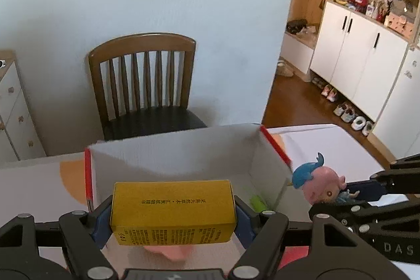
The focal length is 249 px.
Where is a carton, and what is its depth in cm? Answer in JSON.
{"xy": [173, 212], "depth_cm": 12.3}
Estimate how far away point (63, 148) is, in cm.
119.5
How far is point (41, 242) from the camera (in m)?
0.082
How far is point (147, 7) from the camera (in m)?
0.874
